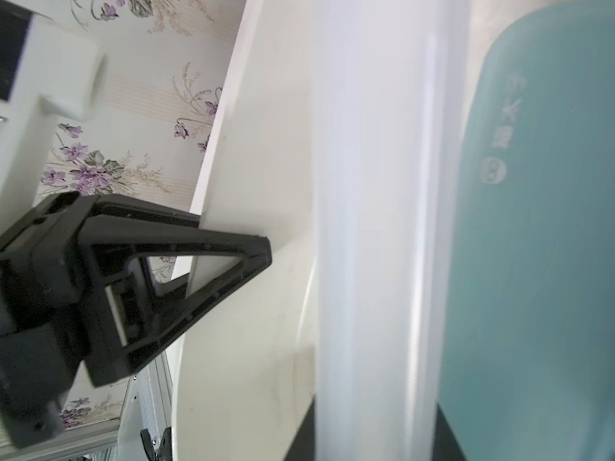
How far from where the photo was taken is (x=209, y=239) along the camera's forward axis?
0.599ft

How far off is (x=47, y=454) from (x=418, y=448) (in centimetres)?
81.6

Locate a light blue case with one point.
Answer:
[595, 222]

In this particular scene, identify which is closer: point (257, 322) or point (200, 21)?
point (257, 322)

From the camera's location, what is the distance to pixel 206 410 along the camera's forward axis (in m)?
0.204

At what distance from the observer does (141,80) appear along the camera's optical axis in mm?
477

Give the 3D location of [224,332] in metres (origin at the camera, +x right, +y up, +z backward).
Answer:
(-0.044, -0.052, -0.209)

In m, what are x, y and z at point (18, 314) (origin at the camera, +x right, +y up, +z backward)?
(-0.096, -0.026, -0.139)

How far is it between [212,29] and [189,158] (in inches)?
6.77

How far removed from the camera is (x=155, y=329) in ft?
0.589

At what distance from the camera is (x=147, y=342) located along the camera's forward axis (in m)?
0.177

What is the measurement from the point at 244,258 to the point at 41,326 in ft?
0.264

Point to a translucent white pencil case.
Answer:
[378,167]

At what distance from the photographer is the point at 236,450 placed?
8.05 inches

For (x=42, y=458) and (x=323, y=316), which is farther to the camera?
(x=42, y=458)

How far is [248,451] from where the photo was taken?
208mm

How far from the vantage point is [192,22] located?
0.463 metres

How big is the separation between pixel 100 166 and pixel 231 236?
0.408m
